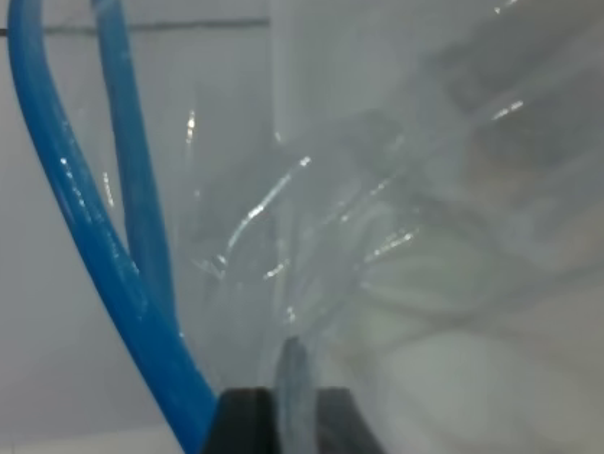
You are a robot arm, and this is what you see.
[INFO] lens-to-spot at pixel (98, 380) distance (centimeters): 70.9
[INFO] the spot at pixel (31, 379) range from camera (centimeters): 69.4
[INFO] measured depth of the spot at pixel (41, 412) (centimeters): 70.5
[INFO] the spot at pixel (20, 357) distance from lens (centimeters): 68.5
